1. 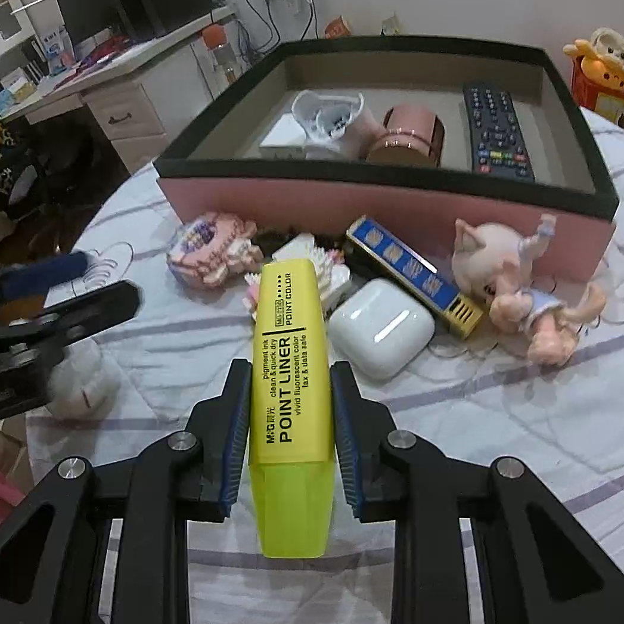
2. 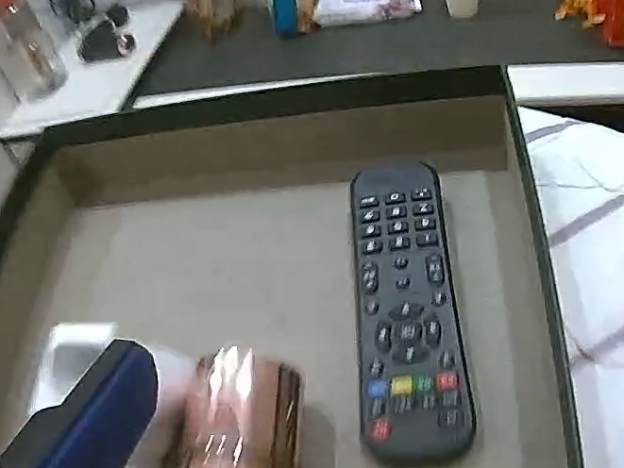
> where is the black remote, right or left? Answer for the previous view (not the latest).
right
